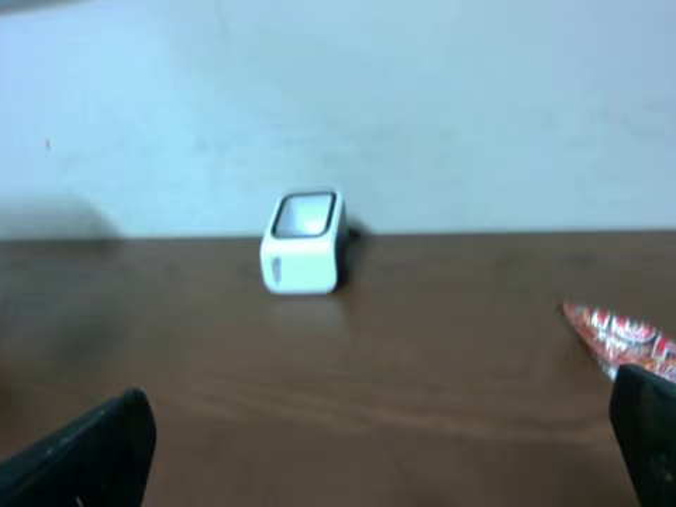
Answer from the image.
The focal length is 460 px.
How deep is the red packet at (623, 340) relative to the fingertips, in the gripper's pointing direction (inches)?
8.7 in
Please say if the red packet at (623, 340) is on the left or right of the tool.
Right
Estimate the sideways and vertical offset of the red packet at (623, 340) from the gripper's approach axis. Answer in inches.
Right by 7.7 in / down by 5.4 in
